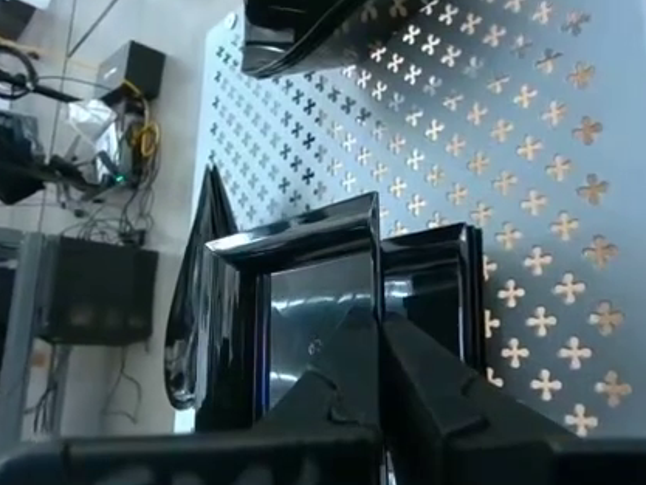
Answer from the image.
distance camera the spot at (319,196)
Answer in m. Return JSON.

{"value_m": 0.2}

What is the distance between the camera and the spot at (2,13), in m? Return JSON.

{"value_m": 4.0}

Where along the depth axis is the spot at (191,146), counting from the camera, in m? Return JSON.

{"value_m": 2.5}

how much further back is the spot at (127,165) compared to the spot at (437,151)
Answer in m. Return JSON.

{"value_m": 2.7}

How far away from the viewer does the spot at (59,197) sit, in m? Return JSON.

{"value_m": 3.3}

